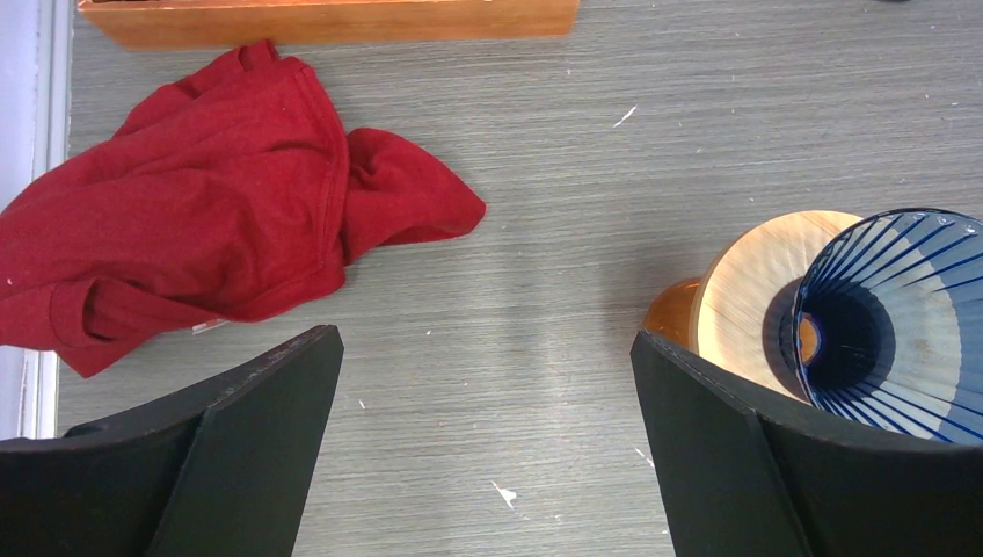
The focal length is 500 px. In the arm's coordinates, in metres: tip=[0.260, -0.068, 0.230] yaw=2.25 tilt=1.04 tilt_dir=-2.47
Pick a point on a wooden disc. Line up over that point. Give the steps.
Wooden disc: pixel (752, 277)
Going straight down, the gripper lands at: (483, 355)
Gap right in the picture ≈ 0.122 m
Gap up in the picture ≈ 0.032 m
Picture right, in the arm's axes = (cos(yaw), sin(yaw)) = (cos(2.25), sin(2.25)) = (-0.628, 0.778)
Picture up, in the arm's axes = (-sin(yaw), cos(yaw)) = (-0.778, -0.628)
Move = gap right × picture right + gap up × picture up = 0.122 × (-0.628, 0.778) + 0.032 × (-0.778, -0.628) = (-0.102, 0.075) m
Goal = tip + move = (0.260, -0.068) + (-0.102, 0.075) = (0.158, 0.007) m
Length of the move = √((-0.102)² + 0.075²) = 0.127 m
Lined up before moving (within 0.02 m)? 0.127 ≥ 0.02, so no
